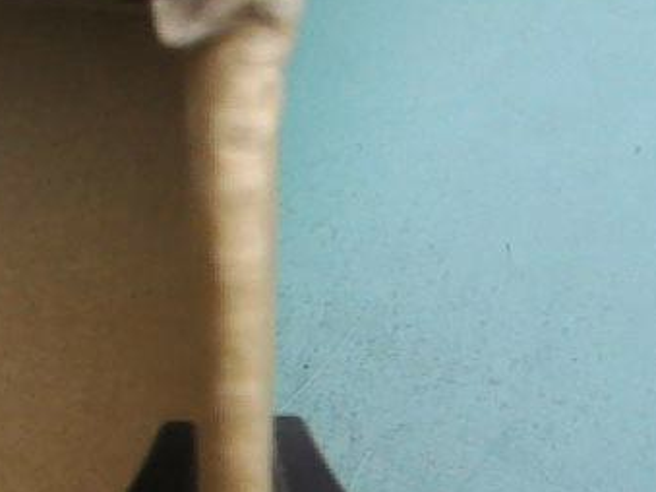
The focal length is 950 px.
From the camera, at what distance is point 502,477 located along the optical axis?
17.41 inches

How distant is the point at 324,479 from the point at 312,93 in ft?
1.415

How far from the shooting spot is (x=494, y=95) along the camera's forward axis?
52.6 cm

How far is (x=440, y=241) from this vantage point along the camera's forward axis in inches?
19.21

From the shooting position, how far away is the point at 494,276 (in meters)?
0.482

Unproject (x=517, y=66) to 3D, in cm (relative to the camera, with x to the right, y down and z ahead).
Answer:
(10.2, -9.7, 53.4)

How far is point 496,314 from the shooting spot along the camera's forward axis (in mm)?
473

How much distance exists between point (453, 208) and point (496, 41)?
0.353ft

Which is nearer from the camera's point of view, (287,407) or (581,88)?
(287,407)

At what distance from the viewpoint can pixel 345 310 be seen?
469mm

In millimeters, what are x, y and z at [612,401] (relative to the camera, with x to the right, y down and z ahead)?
(129, 71, 460)

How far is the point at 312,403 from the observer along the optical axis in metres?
0.450

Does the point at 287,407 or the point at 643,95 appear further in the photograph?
the point at 643,95

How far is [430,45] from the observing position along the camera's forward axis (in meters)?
0.537

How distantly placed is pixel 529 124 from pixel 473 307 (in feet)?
0.359

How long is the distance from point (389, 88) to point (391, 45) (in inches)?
1.10

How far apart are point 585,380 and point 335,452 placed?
0.398ft

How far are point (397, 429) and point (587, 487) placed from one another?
85 millimetres

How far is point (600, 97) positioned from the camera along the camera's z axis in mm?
529

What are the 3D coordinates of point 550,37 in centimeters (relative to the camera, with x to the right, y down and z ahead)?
(12.1, -11.4, 54.4)
